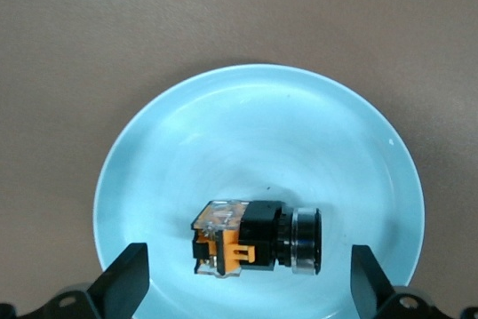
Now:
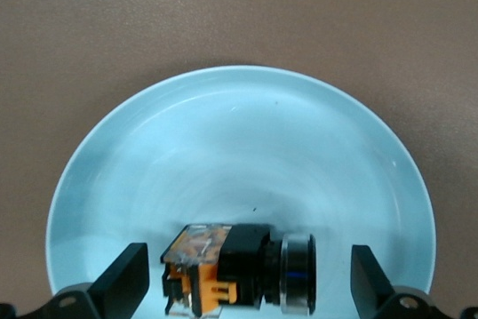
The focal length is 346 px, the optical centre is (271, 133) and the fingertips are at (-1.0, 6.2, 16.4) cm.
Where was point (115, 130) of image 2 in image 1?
[151, 119]
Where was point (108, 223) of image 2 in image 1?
[145, 198]
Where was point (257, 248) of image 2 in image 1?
[271, 218]
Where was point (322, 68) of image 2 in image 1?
[327, 67]
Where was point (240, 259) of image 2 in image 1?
[257, 227]
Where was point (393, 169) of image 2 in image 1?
[389, 153]
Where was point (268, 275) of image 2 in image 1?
[281, 241]
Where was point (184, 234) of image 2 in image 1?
[208, 207]
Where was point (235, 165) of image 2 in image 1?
[252, 149]
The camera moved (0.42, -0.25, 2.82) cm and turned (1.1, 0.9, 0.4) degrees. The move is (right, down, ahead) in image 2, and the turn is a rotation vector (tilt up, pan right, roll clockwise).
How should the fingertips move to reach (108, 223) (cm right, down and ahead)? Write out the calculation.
Match in image 1: (145, 198)
Lens distortion: small
Without the rotation = (145, 198) rotated by (-1.1, -0.9, -0.4) degrees = (139, 206)
Parallax in x = 139 - 108 = 31 px
Pixels from centre = 139 - 271 = -132 px
Depth = (focal length * move right - pixels from centre * move ahead) / parallax = (346 * 0.42 - (-132) * 2.82) / 31 = (145.32 - (-372.24)) / 31 = 517.56 / 31 = 16.7 cm
Right of the camera = (x - centre x) * depth / focal length = (108 - 271) * 16.7 / 346 = -7.9 cm
Down from the camera = (y - centre y) * depth / focal length = (223 - 133) * 16.7 / 346 = 4.3 cm
From the fingertips = (right, down, depth) - fingertips = (-7.9, 4.3, 16.7) - (-1.0, 6.2, 16.4) = (-6.9, -1.9, 0.3) cm
Between the fingers? no
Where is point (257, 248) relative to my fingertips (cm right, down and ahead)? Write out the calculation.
Match in image 1: (271, 218)
Lens distortion: small
Without the rotation = (271, 218) rotated by (-1.1, -0.9, -0.4) degrees = (266, 225)
Parallax in y = 225 - 248 = -23 px
Pixels from centre = 225 - 133 = 92 px
Depth = (focal length * move down - pixels from centre * move ahead) / parallax = (346 * (-0.25) - 92 * 2.82) / (-23) = (-86.5 - 259.44) / (-23) = -345.94 / (-23) = 15.0 cm
Right of the camera = (x - centre x) * depth / focal length = (257 - 271) * 15.0 / 346 = -0.6 cm
Down from the camera = (y - centre y) * depth / focal length = (248 - 133) * 15.0 / 346 = 5.0 cm
From the fingertips = (right, down, depth) - fingertips = (-0.6, 5.0, 15.0) - (-1.0, 6.2, 16.4) = (0.4, -1.2, -1.4) cm
Between the fingers? maybe
